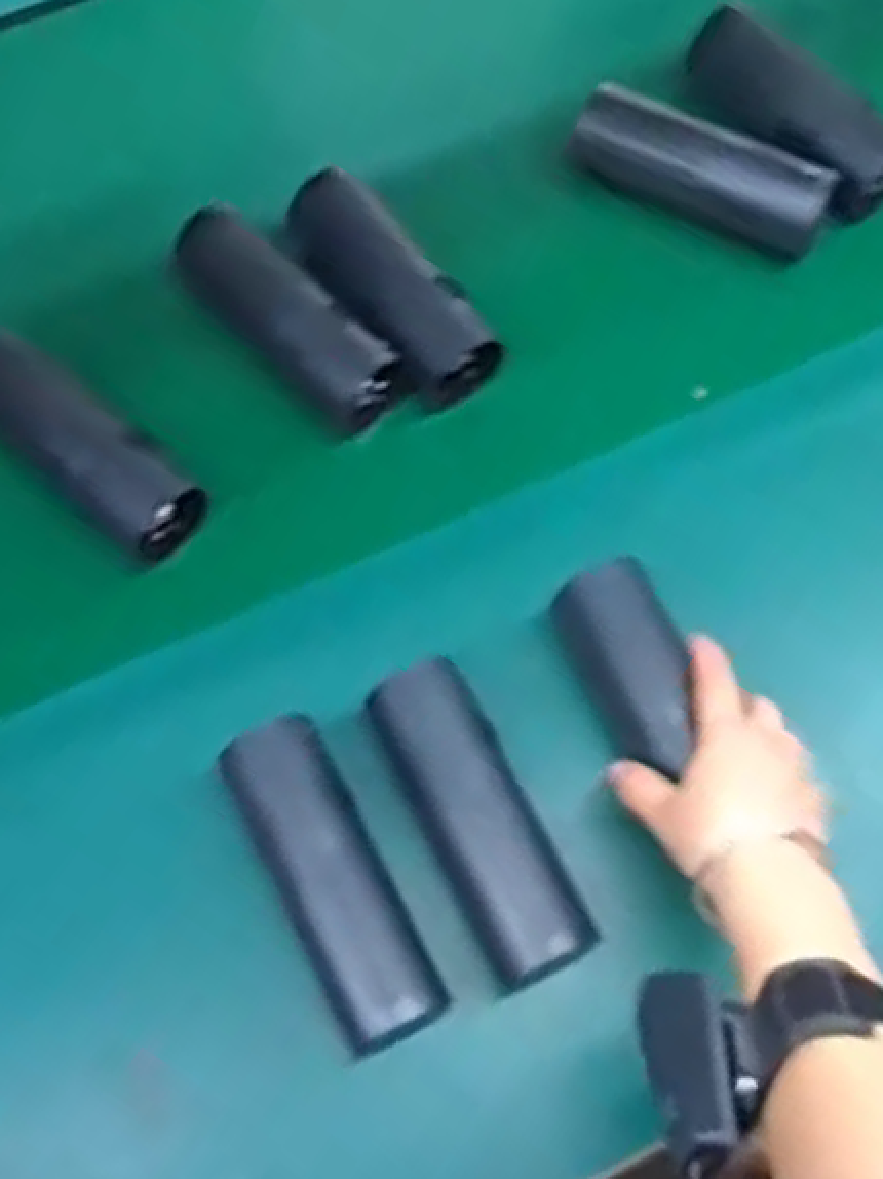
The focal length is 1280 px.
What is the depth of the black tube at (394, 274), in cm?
78.0
